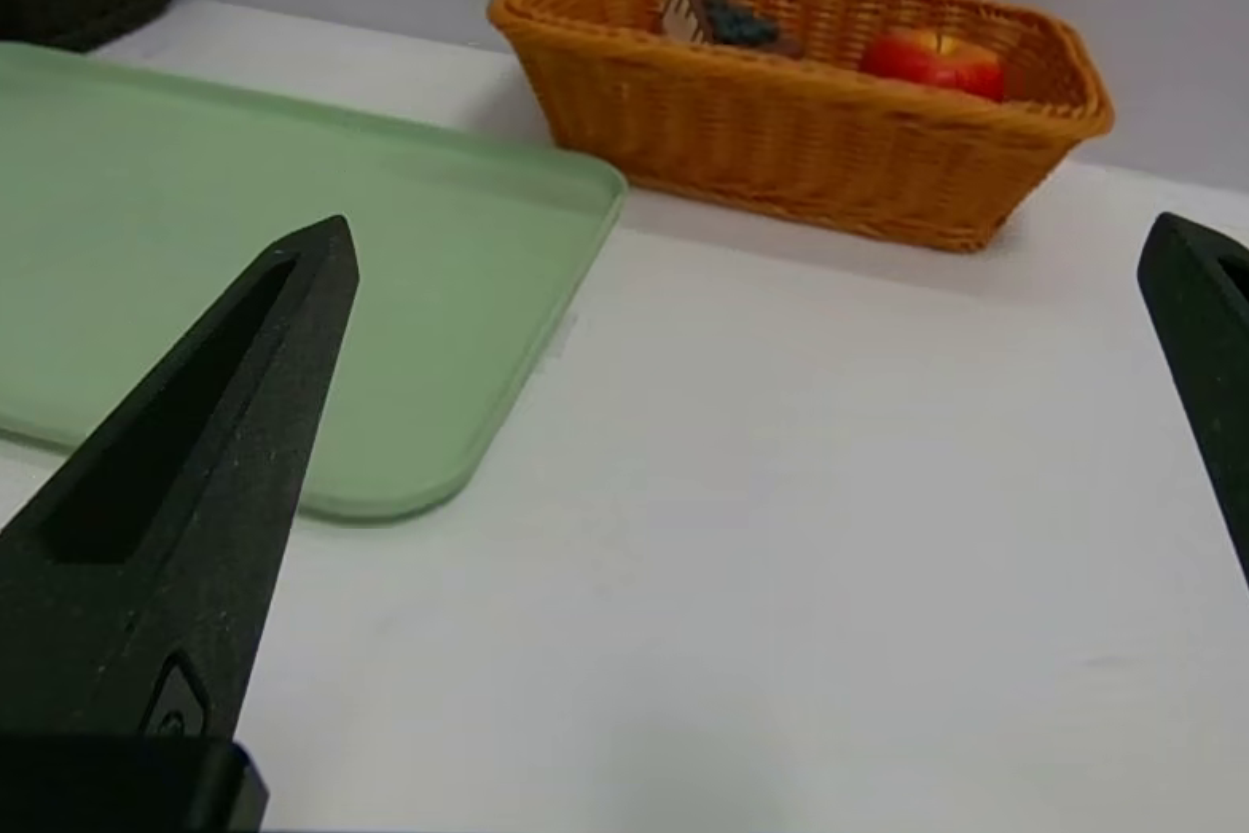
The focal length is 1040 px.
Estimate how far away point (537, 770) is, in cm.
24.5
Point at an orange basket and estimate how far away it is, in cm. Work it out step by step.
Location: (806, 128)
Edge pixels: (502, 37), (1078, 147)
Apparent span = sqrt((1078 - 502)**2 + (147 - 37)**2) = 586 px
Actual span ~ 26.0 cm
Depth = focal length * actual span / apparent span = 1040 * 26.0 / 586 = 46.1 cm
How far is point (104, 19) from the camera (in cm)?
61.4
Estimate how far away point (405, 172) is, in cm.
51.0
